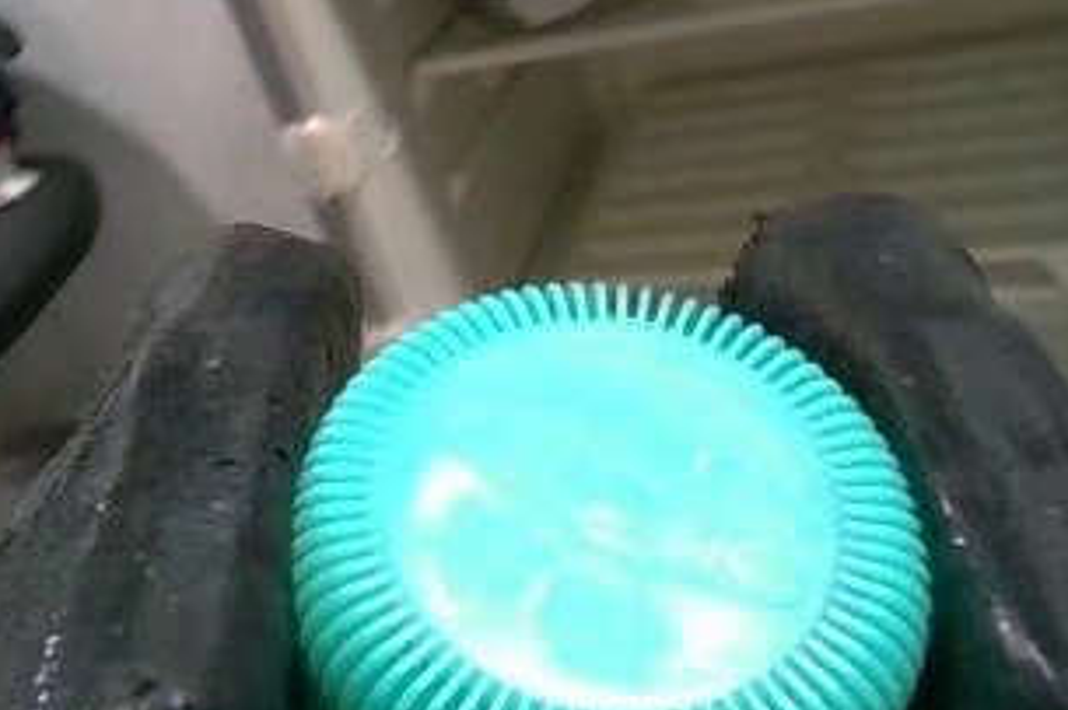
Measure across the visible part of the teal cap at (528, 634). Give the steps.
Actual span ~ 3.0 cm
Endpoints: (299, 634), (929, 634)
Span in the image = 929 - 299 = 630 px
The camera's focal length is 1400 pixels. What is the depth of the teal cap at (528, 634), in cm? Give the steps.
Distance from the camera = focal length * actual span / span in the image = 1400 * 3.0 / 630 = 6.7 cm
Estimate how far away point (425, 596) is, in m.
0.065
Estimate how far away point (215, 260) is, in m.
0.086
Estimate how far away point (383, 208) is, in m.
0.760
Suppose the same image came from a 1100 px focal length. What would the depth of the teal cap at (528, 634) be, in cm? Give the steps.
Distance from the camera = focal length * actual span / span in the image = 1100 * 3.0 / 630 = 5.2 cm
